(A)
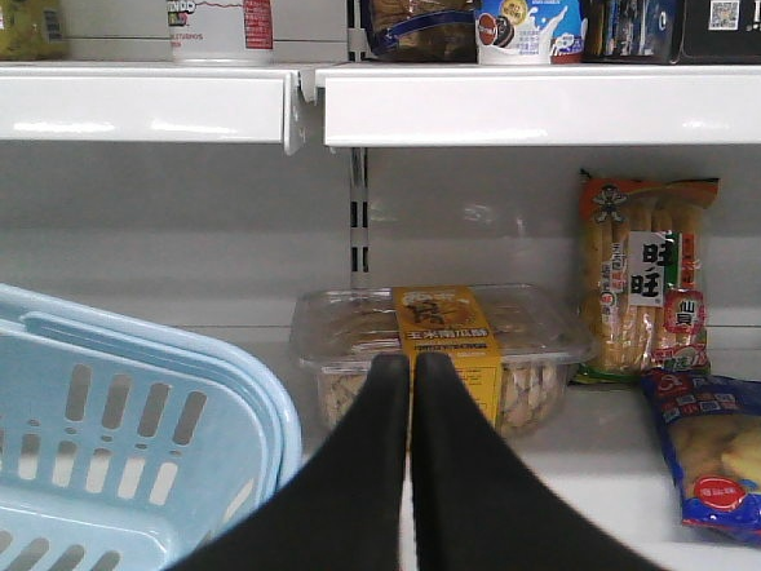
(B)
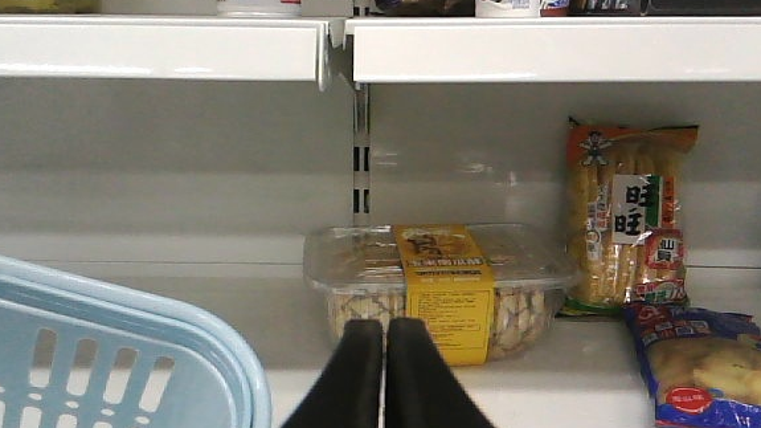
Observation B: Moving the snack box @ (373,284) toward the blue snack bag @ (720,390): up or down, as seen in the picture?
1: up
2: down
2
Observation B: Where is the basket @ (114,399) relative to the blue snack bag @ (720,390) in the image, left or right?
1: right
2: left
2
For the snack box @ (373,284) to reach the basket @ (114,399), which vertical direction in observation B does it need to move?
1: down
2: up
1
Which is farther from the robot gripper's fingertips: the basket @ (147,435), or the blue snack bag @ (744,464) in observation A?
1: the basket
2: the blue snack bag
2
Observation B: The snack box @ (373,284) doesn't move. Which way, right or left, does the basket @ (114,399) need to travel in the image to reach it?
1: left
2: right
2
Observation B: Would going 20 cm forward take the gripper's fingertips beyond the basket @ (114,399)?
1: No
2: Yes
2
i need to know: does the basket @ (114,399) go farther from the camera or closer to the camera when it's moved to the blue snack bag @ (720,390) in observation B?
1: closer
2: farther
2
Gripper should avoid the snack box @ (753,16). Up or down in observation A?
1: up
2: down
2
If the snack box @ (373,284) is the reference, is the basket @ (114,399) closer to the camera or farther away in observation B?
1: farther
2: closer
2
